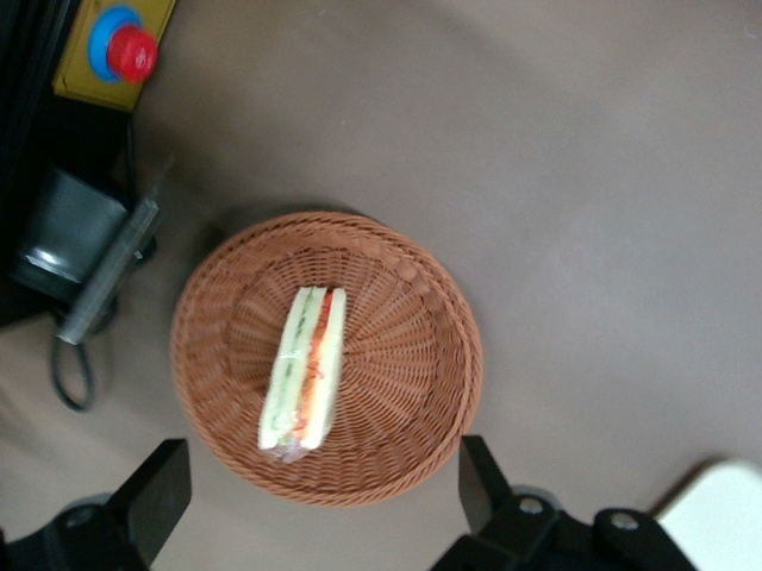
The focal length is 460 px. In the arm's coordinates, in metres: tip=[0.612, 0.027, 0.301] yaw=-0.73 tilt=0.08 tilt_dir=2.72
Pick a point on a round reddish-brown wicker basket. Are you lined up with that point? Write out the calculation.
Round reddish-brown wicker basket: at (411, 377)
Going straight down, the gripper lands at: (392, 289)
Gap right in the image ~ 0.018 m
Gap up in the image ~ -0.092 m
Image right, in the arm's axes = (cos(yaw), sin(yaw)) = (cos(-0.73), sin(-0.73)) = (0.745, -0.667)
Image up, in the arm's axes = (-sin(yaw), cos(yaw)) = (0.667, 0.745)
Move = gap right * image right + gap up * image up = 0.018 * (0.745, -0.667) + (-0.092) * (0.667, 0.745) = (-0.048, -0.081) m
Target = tip + move = (0.612, 0.027) + (-0.048, -0.081) = (0.564, -0.054) m
Distance to move = sqrt((-0.048)**2 + (-0.081)**2) = 0.094 m
Lined up (within 0.02 m)? 0.094 >= 0.02, so no
